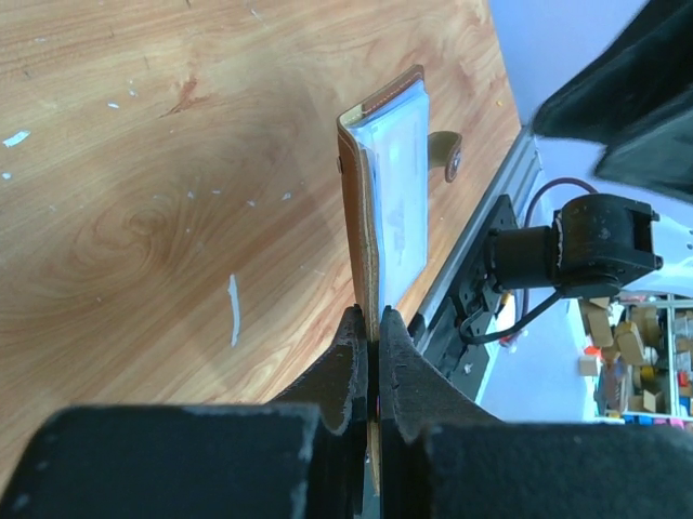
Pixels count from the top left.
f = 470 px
the spot at [527, 191] camera distance (m): 0.62
the spot at [588, 24] camera distance (m): 0.58
the spot at [214, 64] depth (m): 0.23
the spot at [123, 212] camera depth (m): 0.19
the spot at [184, 209] distance from viewpoint (m): 0.21
the spot at [138, 291] range from camera (m): 0.19
the spot at [76, 55] depth (m): 0.18
